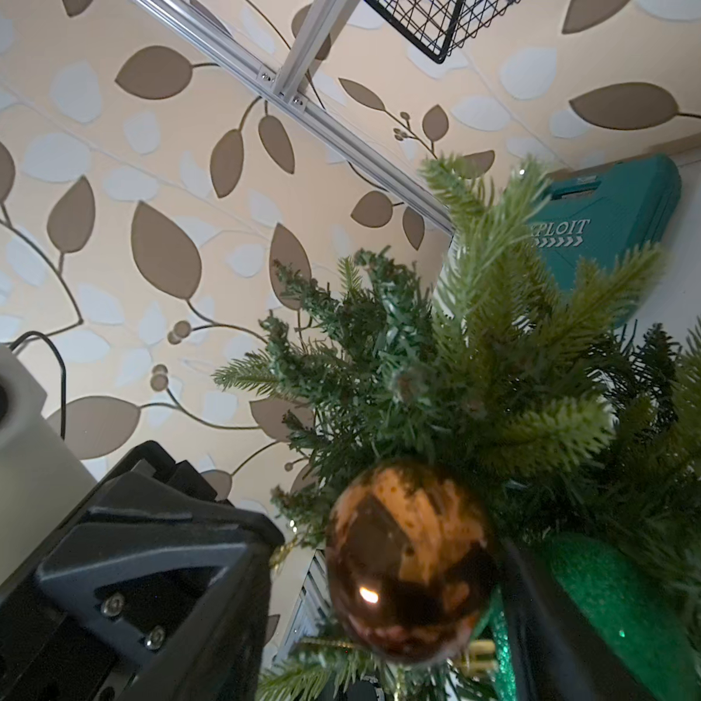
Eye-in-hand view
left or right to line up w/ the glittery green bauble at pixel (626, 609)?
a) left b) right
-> b
